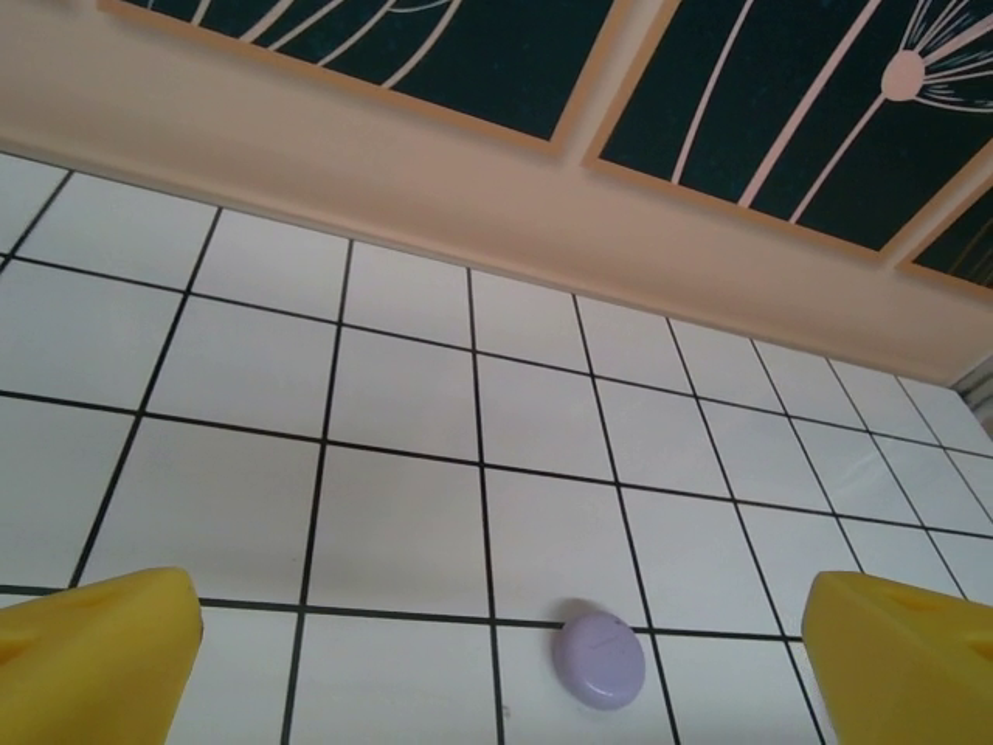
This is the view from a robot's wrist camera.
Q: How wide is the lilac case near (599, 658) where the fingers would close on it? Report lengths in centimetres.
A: Something like 4.7 cm.
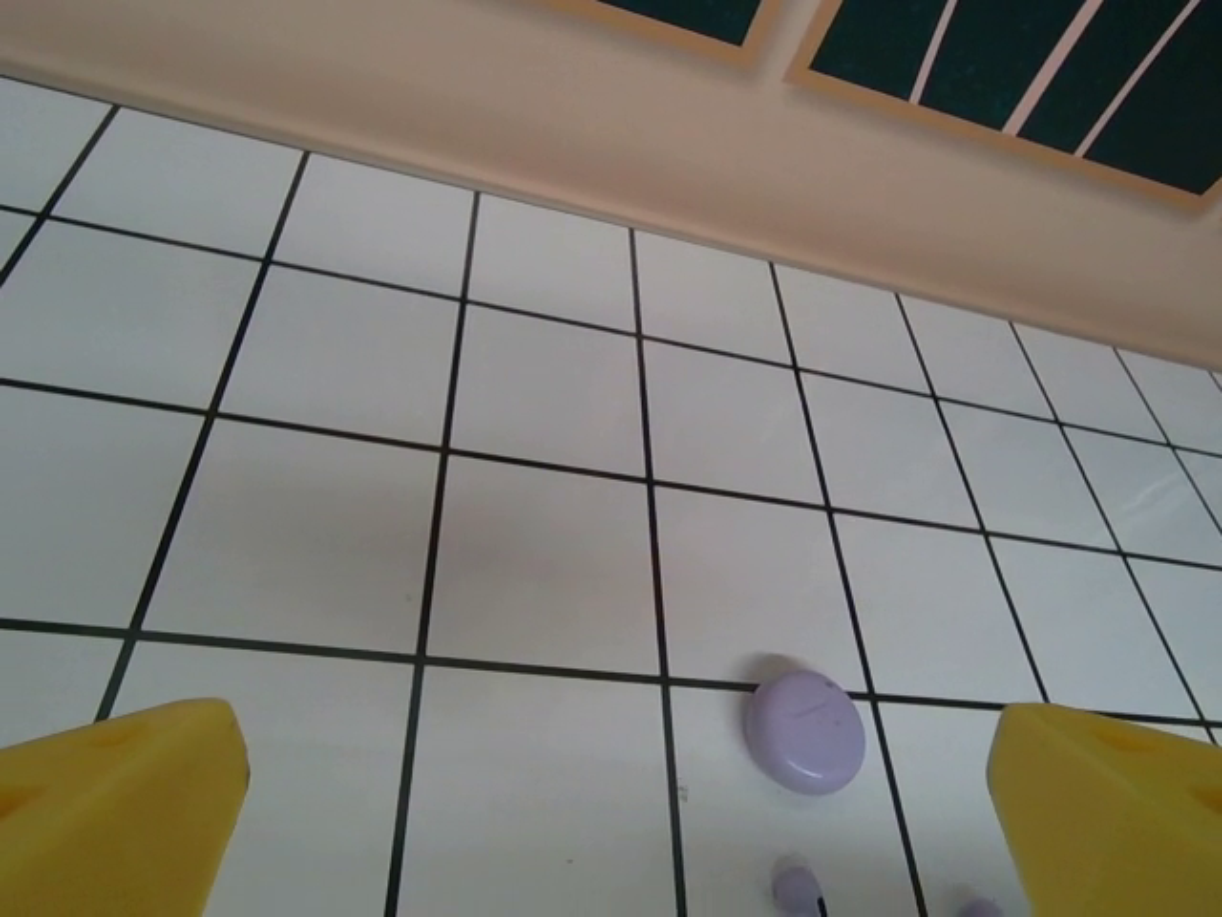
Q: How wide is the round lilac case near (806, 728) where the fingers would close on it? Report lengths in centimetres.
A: Something like 4.8 cm.
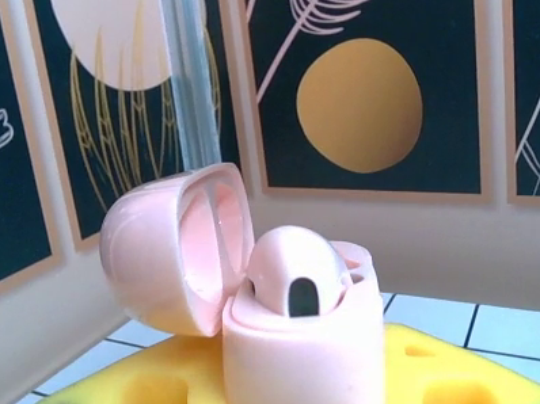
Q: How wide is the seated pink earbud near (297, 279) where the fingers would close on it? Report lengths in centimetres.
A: Something like 1.3 cm.
